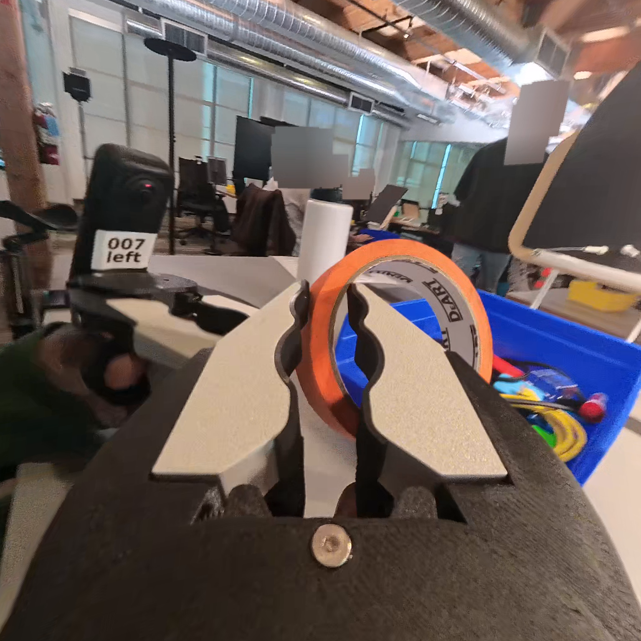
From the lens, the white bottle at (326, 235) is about 498 millimeters away.
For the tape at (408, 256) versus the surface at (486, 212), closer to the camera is the tape at (408, 256).
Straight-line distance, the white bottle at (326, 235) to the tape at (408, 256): 359 millimeters.
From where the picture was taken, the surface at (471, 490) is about 62 millimeters away.
